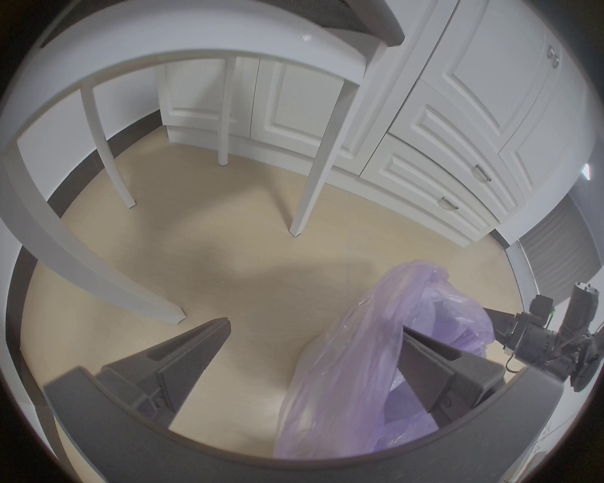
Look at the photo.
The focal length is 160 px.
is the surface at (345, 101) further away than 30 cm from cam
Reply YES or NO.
NO
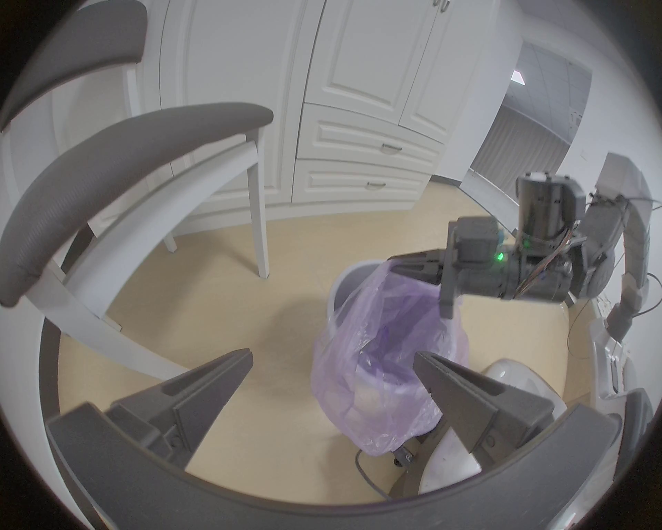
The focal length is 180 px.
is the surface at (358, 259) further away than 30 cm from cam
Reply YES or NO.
YES
